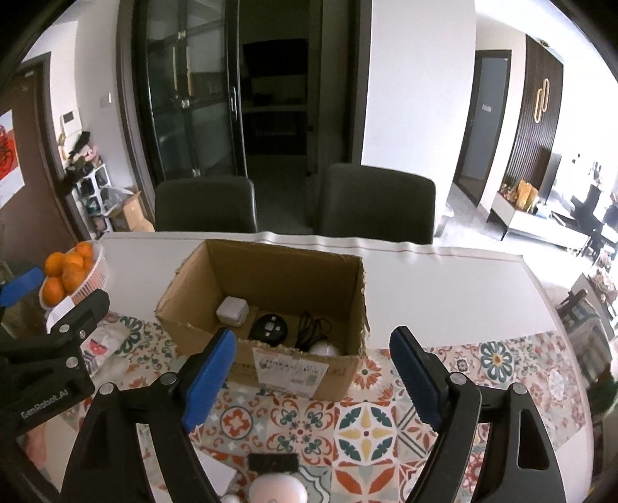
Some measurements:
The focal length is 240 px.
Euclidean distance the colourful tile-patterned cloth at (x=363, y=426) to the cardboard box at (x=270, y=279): 26 centimeters
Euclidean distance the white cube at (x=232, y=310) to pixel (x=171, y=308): 13 centimeters
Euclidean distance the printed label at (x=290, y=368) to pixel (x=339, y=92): 146 centimeters
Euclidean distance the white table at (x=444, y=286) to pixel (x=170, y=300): 52 centimeters
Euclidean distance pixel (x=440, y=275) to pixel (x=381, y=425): 36 centimeters
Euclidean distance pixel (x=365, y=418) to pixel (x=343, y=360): 16 centimeters
